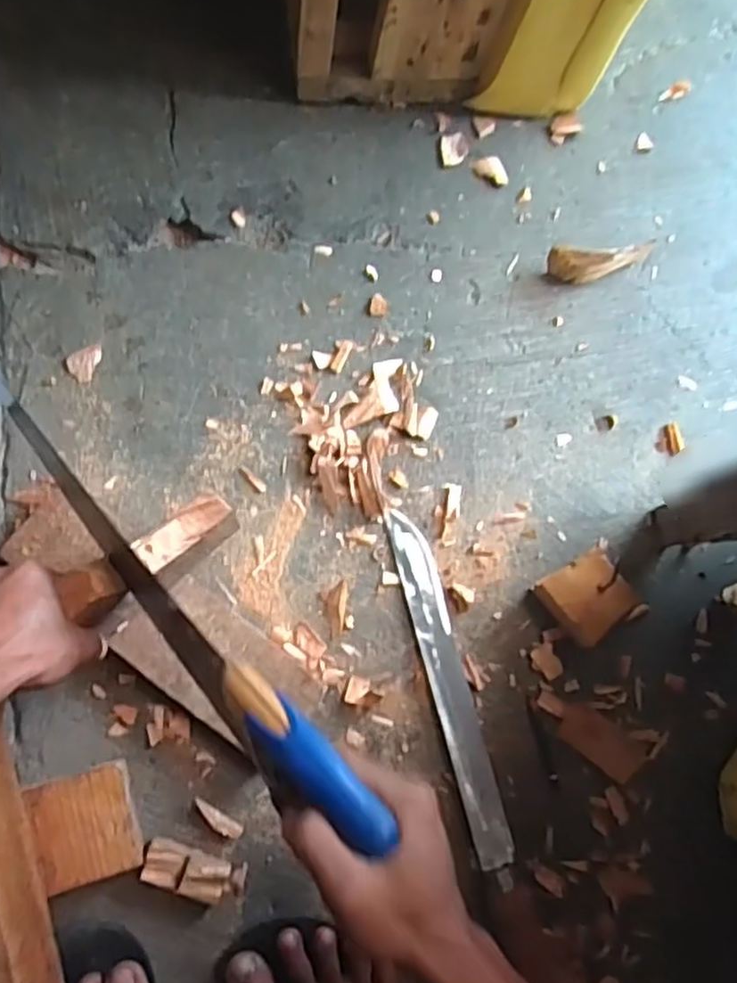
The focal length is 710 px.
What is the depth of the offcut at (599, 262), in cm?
66.1
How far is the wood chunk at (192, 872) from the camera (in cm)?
55.4
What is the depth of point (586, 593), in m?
0.59
